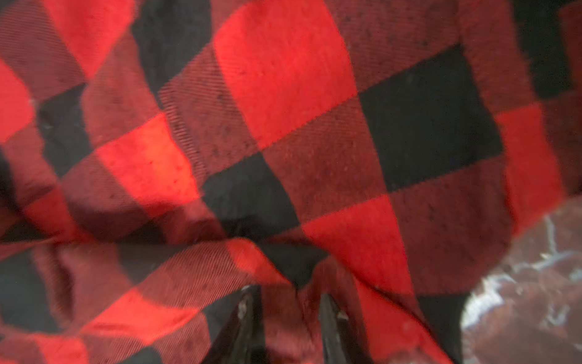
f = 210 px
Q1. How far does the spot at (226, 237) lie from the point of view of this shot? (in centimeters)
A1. Close to 10.1cm.

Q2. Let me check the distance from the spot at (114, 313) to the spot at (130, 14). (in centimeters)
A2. My estimate is 12.7cm.

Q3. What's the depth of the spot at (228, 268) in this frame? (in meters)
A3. Its depth is about 0.088m.

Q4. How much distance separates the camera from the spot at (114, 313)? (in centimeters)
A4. It's about 9.4cm away.

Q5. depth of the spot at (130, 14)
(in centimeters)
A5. It's roughly 9.0cm from the lens.

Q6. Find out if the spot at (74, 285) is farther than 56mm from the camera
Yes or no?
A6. Yes.

